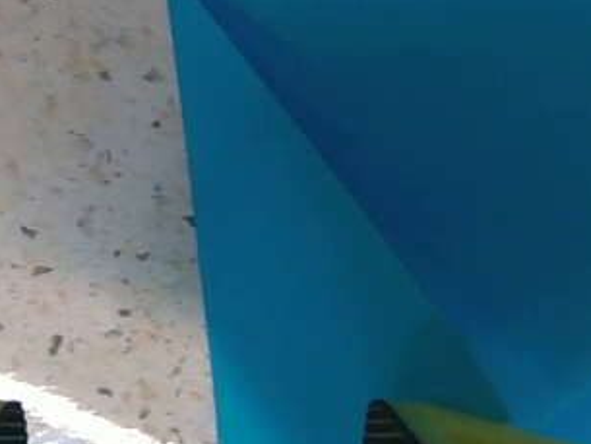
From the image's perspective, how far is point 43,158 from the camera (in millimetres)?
135

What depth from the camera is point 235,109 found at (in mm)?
127

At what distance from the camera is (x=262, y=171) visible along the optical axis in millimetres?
125

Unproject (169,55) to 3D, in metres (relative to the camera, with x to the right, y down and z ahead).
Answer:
(-0.022, -0.030, 0.132)

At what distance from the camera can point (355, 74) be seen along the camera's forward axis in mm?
120

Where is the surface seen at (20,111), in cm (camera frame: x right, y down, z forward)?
(-5.1, -2.0, 13.4)

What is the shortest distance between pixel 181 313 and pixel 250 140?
35mm

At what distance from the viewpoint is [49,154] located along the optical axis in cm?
13.5

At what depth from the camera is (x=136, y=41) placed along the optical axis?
0.132 metres

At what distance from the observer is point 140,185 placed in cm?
13.6

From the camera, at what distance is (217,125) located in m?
0.130

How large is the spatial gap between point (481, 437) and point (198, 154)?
7.0cm

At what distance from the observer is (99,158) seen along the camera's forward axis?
135 millimetres

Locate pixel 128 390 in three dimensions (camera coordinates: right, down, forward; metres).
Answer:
(-0.031, 0.031, 0.142)
